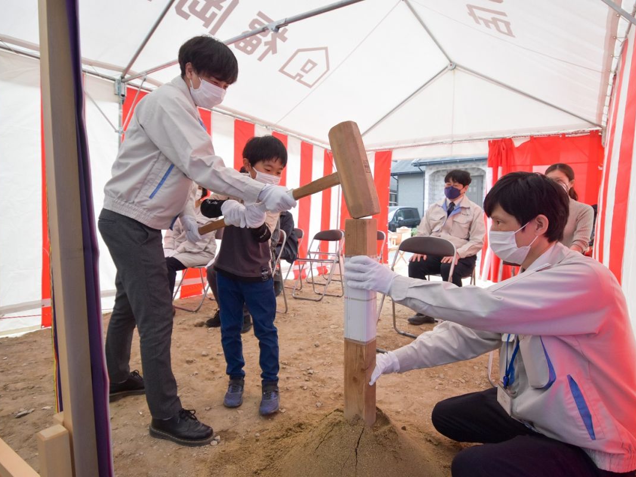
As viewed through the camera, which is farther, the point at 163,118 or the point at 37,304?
the point at 37,304

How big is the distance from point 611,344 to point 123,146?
5.93ft

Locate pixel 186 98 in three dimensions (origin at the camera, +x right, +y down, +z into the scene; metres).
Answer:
(-0.54, -0.57, 1.50)

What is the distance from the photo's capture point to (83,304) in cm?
71

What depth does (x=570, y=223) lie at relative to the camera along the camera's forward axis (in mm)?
2715

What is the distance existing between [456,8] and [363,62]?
4.33 ft

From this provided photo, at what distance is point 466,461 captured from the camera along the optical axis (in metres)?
1.07

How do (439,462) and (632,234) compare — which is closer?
(439,462)

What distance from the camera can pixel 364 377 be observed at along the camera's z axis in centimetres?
119

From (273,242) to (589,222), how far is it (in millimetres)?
2512

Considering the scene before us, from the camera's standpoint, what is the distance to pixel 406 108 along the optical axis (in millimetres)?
5660

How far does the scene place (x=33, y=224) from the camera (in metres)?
3.22

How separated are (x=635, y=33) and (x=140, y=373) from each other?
401cm

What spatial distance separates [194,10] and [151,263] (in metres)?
2.73

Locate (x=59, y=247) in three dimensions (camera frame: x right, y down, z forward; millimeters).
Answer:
(-471, 17, 681)

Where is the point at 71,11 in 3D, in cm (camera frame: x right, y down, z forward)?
(-44, -40, 67)

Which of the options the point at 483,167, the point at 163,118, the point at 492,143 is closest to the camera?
the point at 163,118

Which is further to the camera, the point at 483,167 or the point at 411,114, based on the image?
the point at 483,167

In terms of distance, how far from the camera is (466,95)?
5074 mm

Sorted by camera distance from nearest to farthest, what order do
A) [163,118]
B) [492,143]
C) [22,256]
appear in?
[163,118] < [22,256] < [492,143]

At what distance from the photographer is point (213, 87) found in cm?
155

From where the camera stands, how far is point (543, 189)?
1.09m

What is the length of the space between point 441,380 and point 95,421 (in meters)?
2.14
